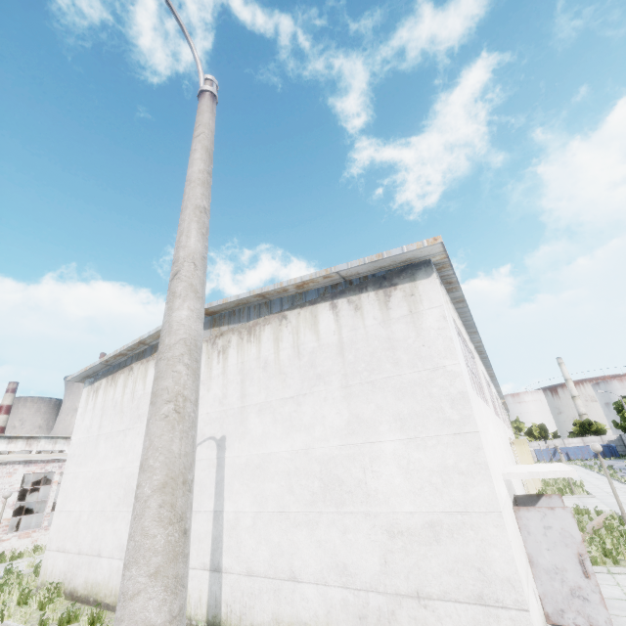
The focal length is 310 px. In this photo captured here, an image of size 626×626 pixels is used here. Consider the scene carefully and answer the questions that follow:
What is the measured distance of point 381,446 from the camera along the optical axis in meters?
6.92

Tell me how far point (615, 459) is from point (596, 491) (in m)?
41.2

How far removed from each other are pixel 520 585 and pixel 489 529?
79 cm

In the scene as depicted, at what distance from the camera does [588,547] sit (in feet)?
36.1

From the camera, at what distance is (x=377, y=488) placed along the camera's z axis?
6.69 m

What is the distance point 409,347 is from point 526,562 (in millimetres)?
5219

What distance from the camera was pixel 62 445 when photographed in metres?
48.6

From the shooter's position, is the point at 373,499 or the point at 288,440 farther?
the point at 288,440

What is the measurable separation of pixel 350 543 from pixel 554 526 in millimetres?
4822

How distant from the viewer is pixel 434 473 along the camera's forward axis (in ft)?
20.4

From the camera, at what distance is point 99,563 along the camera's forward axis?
10430mm

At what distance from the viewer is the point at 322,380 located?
8.26m

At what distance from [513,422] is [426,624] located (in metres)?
81.1

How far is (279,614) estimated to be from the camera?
690 centimetres

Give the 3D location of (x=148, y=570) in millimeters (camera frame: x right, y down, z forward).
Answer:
(-1099, 1719, 2088)

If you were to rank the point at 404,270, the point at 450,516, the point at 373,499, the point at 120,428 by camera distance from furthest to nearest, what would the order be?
the point at 120,428
the point at 404,270
the point at 373,499
the point at 450,516

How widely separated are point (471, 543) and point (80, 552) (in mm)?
13166

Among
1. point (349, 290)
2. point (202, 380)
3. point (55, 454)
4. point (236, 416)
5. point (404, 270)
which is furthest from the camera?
point (55, 454)

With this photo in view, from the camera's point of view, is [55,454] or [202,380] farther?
[55,454]

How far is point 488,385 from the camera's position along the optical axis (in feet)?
59.6

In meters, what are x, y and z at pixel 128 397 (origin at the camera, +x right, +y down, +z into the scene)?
(-7.49, 3.44, 12.71)

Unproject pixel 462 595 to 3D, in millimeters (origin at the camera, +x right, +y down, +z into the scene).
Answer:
(2580, 4881, 5414)

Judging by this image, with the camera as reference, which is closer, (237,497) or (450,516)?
(450,516)
